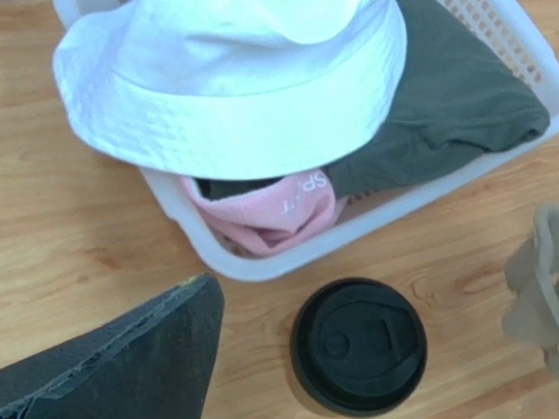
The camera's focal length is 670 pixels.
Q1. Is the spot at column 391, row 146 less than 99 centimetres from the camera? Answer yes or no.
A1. Yes

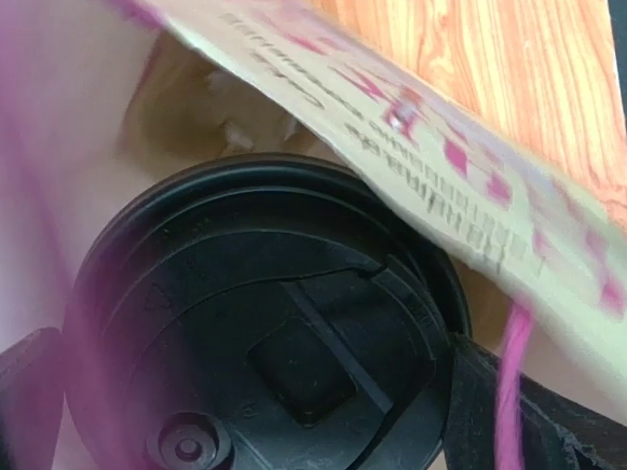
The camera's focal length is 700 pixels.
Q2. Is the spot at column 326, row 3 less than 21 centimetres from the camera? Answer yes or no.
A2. No

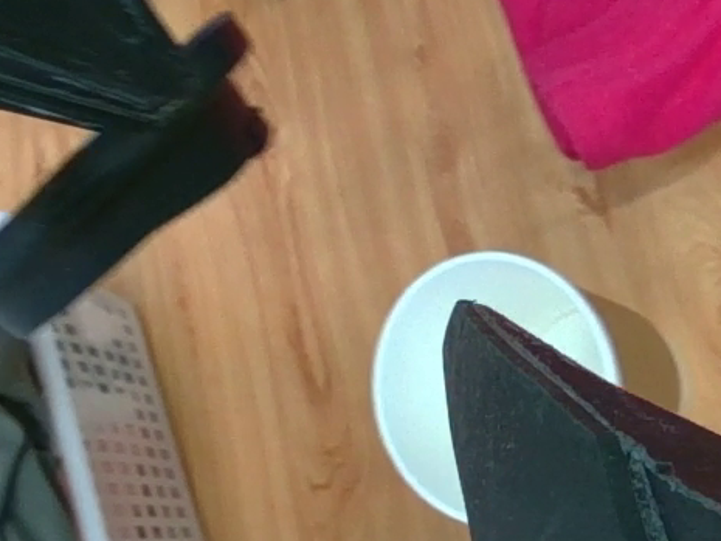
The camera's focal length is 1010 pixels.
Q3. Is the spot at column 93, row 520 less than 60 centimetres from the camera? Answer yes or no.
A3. Yes

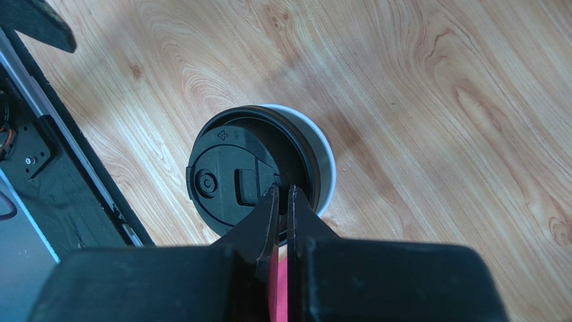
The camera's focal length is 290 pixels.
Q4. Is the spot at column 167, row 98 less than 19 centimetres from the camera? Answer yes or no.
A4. No

